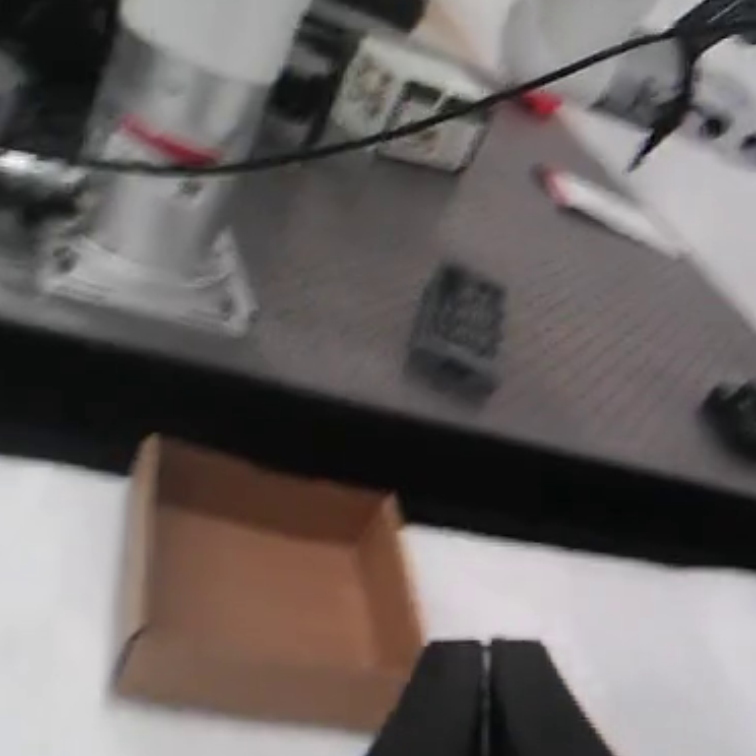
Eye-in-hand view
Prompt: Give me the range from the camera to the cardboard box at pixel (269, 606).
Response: Approximately 56.7 cm

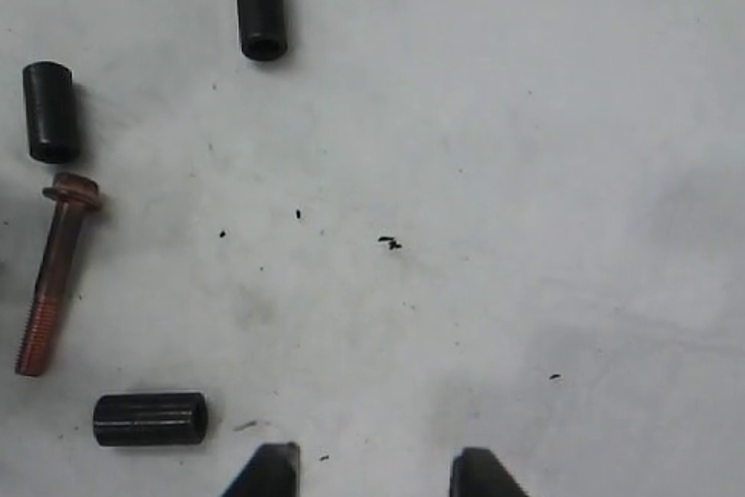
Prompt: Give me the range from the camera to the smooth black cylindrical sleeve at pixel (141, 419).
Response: Approximately 25.5 cm

